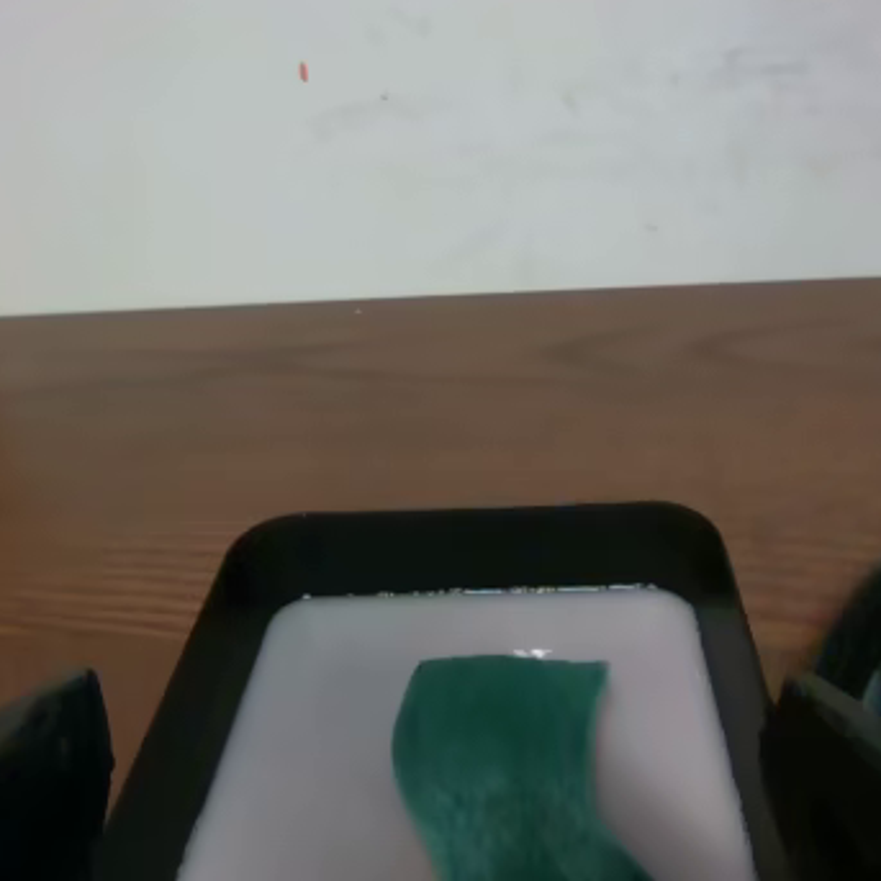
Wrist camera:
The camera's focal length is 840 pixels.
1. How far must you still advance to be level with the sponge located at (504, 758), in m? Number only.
0.107
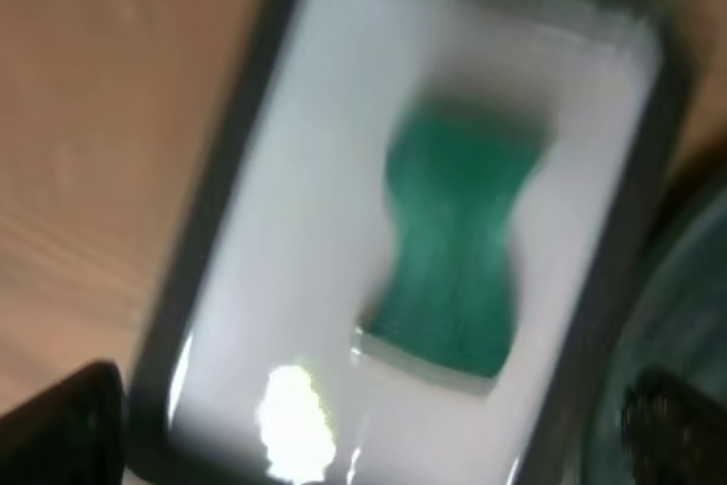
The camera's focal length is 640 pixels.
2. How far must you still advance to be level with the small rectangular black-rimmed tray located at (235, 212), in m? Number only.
0.204
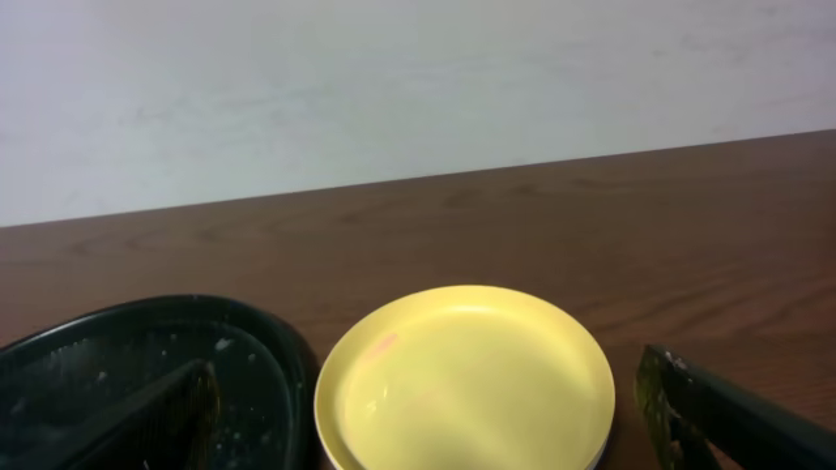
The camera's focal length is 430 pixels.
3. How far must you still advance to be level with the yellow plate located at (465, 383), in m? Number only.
0.149
